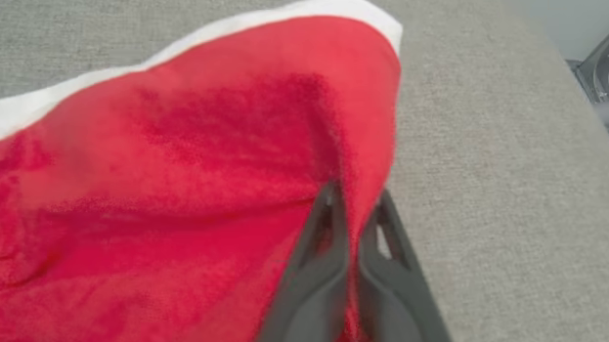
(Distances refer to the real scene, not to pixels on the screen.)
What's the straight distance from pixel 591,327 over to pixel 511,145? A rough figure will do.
Approximately 10 cm
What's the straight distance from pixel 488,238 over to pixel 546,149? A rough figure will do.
Approximately 8 cm
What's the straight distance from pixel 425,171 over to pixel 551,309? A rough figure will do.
Approximately 8 cm
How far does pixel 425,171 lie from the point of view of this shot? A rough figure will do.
Approximately 23 cm
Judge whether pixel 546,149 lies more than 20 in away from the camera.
No
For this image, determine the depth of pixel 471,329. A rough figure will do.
Approximately 19 cm
